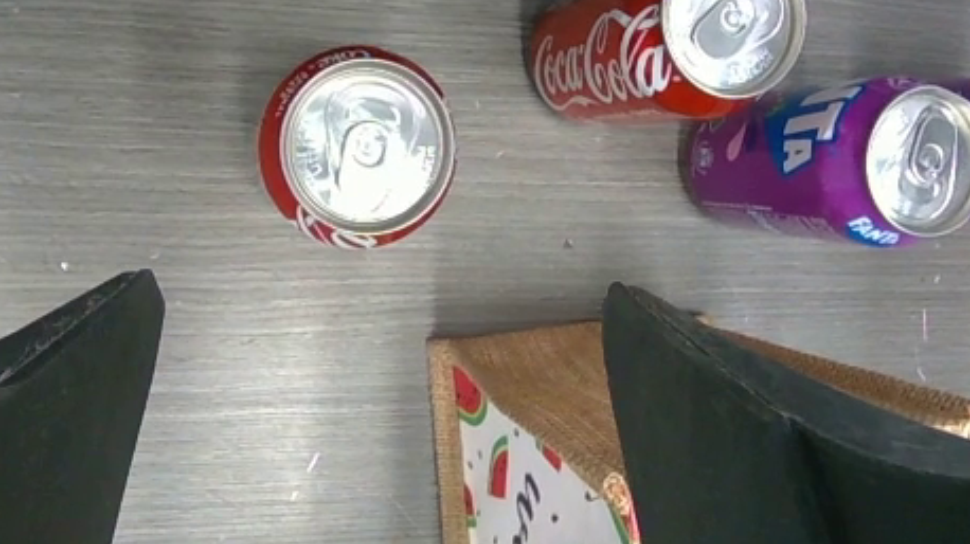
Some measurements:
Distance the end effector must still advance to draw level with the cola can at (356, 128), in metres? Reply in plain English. Counting only the direction the gripper points, the cola can at (356, 128) is ahead of the jaw tips by 0.095 metres.
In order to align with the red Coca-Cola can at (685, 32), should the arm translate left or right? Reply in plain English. Relative to the gripper, the red Coca-Cola can at (685, 32) is on the right.
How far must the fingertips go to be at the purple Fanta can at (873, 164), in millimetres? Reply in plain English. The gap between the jaw tips and the purple Fanta can at (873, 164) is about 224 millimetres.
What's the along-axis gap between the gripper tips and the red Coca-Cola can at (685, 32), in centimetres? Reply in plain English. Depth-wise, along the approach, the red Coca-Cola can at (685, 32) lies in front of the fingers by 13.4 centimetres.
